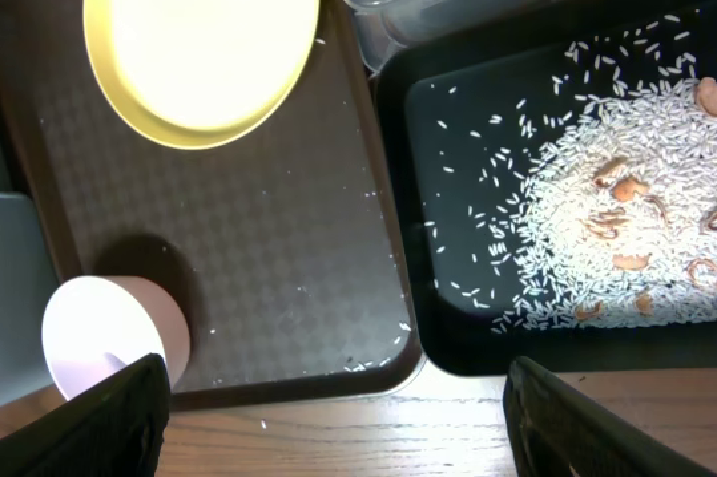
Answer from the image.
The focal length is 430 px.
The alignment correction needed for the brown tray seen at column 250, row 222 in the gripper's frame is 2.4 in left and 2.1 in down.
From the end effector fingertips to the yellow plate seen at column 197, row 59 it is 11.3 in.
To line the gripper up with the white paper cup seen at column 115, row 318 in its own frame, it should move 7.2 in left and 5.6 in down.
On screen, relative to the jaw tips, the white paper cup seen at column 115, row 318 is higher.
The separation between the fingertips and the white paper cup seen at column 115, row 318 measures 12.7 in.
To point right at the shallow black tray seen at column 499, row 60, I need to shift 3.8 in right and 2.4 in up.
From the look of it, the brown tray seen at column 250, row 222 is 12.5 in from the camera.
